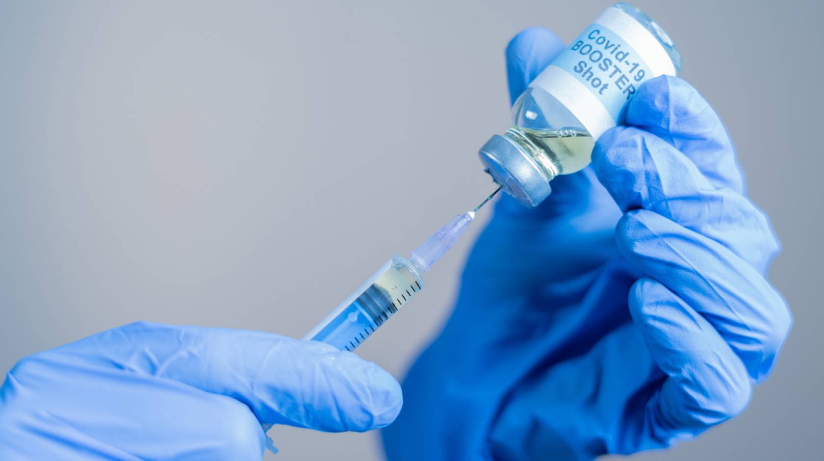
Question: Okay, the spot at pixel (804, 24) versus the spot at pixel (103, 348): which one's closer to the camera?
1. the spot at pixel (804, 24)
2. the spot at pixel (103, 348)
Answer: 2.

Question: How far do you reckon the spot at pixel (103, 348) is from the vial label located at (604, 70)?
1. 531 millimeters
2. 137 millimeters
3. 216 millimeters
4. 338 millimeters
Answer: 2.

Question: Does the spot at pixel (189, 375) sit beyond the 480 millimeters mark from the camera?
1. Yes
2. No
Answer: 2.

